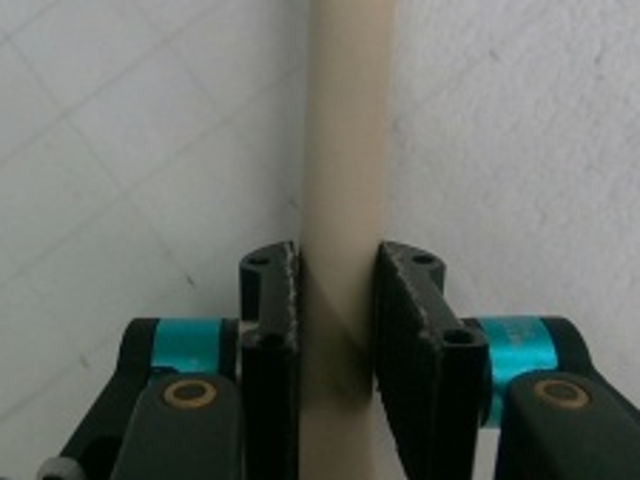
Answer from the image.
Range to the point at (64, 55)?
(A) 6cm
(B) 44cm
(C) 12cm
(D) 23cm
C

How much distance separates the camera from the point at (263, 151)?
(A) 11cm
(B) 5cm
A

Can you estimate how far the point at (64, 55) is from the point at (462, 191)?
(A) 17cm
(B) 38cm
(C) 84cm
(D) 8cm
D

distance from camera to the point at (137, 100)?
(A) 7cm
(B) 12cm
B

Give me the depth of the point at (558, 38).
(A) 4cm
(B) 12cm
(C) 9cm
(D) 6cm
B

